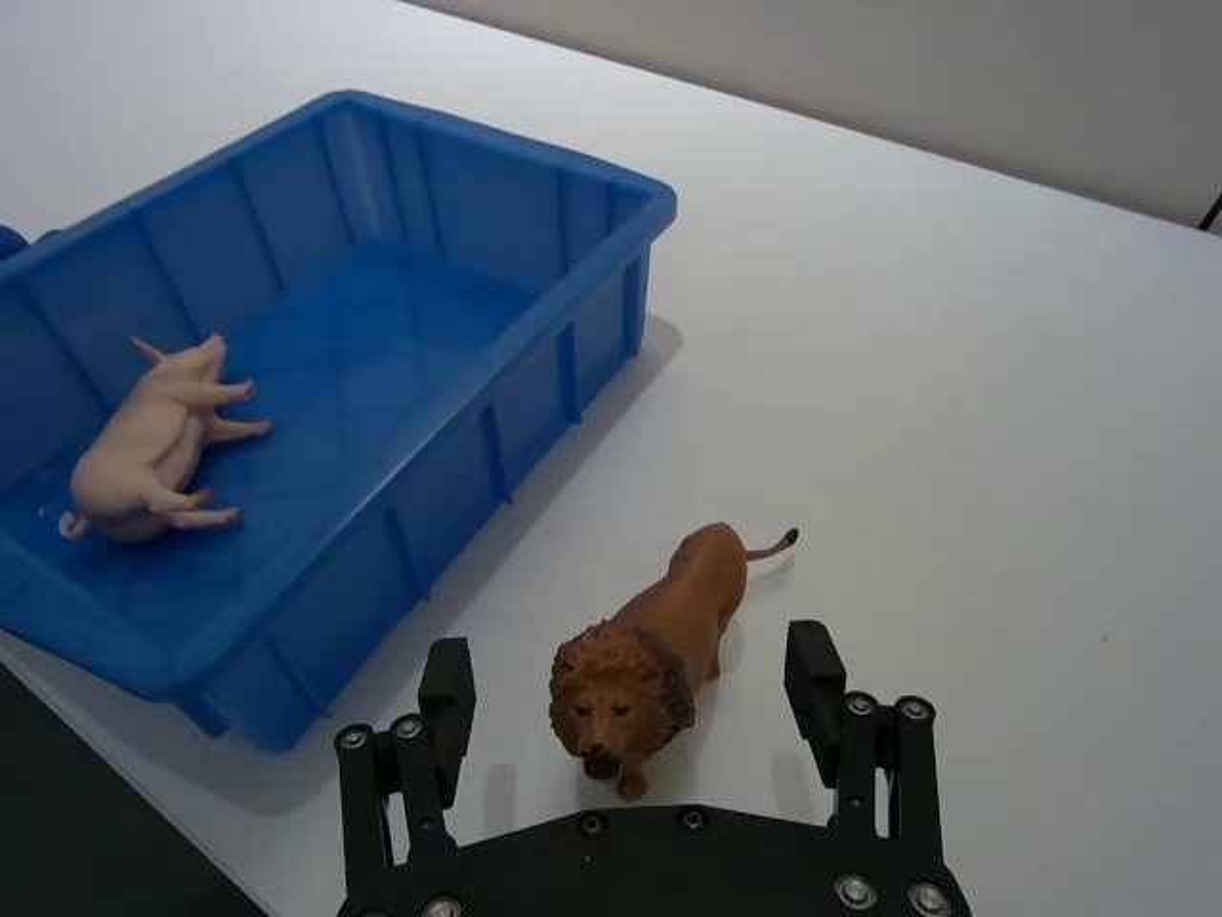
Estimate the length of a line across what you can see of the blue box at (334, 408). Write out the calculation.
Actual span ≈ 18.1 cm
Opposite edges: (107, 208), (476, 532)
Span in the image = √((476 − 107)² + (532 − 208)²) = 491 px
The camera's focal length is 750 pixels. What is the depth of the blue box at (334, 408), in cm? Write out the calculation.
Distance = focal length × actual span / span in the image = 750 × 18.1 / 491 = 27.6 cm
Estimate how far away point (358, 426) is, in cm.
29.8
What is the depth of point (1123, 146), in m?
0.413
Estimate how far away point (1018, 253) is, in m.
0.391
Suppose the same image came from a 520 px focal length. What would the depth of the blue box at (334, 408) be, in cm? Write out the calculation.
Distance = focal length × actual span / span in the image = 520 × 18.1 / 491 = 19.2 cm
